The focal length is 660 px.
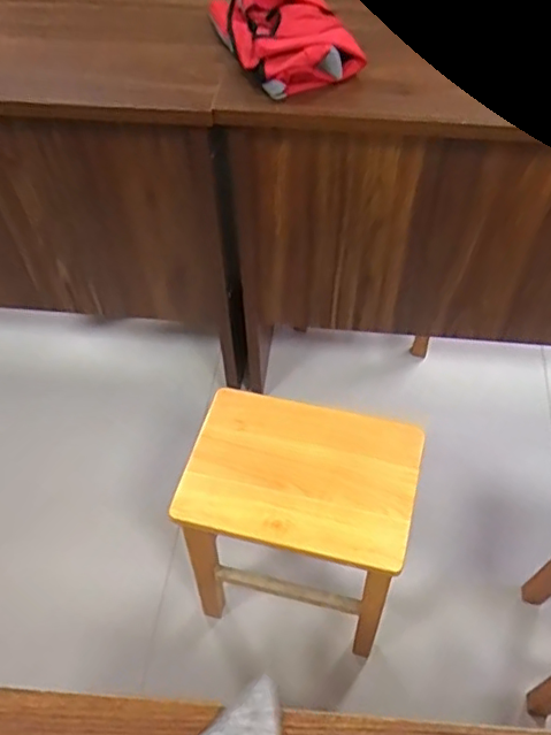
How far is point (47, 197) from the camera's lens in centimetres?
113.7

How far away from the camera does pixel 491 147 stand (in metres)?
0.974

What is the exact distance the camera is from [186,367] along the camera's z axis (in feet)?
5.428

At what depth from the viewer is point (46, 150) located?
1.037 m

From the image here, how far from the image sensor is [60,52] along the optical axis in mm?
1004

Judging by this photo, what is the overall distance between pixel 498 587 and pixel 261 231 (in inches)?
30.91

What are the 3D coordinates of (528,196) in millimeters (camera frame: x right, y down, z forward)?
(396, -268, 1029)

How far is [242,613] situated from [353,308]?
0.618 metres

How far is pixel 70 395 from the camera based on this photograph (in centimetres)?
178.6

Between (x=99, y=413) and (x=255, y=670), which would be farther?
(x=99, y=413)

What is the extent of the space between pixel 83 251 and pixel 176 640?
754mm

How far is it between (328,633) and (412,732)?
0.770 m

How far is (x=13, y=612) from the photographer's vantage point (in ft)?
6.250

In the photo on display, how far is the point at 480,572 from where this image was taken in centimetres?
120.8

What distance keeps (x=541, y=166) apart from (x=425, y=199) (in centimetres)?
17.9

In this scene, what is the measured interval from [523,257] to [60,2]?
0.854 metres

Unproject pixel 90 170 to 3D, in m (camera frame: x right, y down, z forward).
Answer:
(-0.295, -0.313, 1.072)

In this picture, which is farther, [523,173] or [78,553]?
[78,553]

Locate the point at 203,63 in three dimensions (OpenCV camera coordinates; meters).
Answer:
(-0.105, -0.440, 0.974)

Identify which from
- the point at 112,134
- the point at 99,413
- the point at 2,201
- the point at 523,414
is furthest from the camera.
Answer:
the point at 99,413

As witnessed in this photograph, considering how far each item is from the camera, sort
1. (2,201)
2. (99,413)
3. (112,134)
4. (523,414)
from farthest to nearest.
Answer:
(99,413) > (523,414) > (2,201) > (112,134)

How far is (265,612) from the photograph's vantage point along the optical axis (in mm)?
1234

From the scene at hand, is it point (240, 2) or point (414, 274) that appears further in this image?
point (414, 274)
